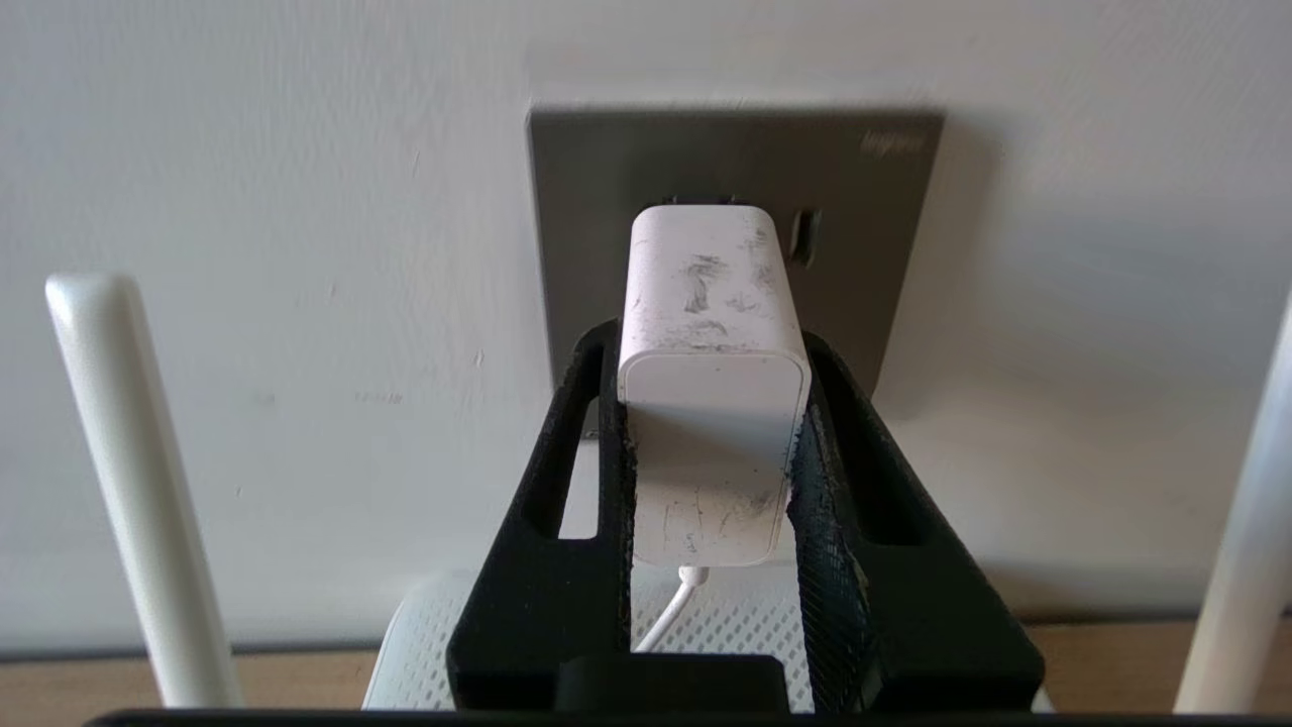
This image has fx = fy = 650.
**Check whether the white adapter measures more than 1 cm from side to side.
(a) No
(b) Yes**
(b) Yes

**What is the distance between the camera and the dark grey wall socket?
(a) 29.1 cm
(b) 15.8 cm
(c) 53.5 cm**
(b) 15.8 cm

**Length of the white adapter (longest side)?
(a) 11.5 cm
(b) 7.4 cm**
(b) 7.4 cm

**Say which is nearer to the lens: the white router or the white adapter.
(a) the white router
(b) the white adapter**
(b) the white adapter

